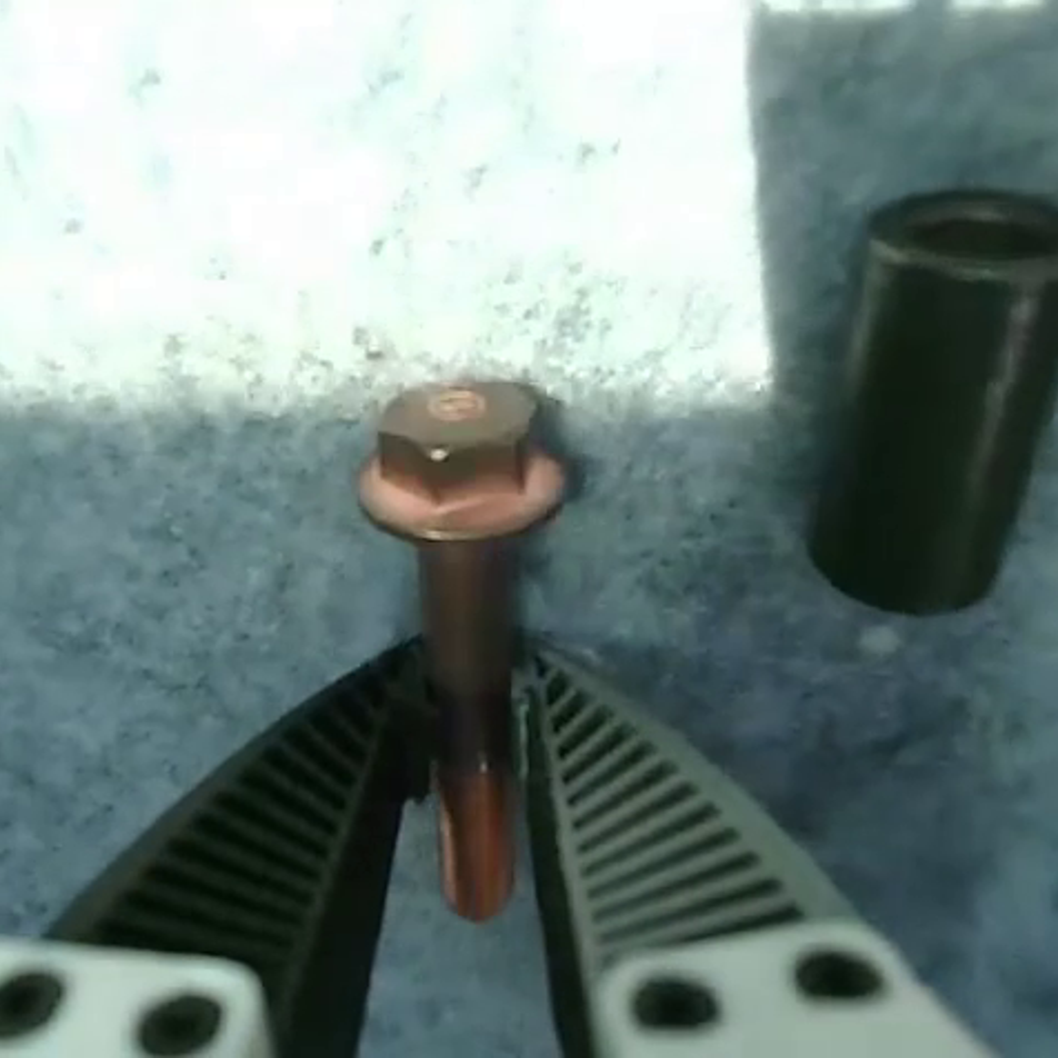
How much is the width of the loose sleeve? I need it in cm. Just the number.
1.7

How long do you think the loose sleeve is? I need it in cm. Just the number.
3.8

Checking: how far is the loose sleeve from my camera right now? I need it in cm. Just the number.
8.2

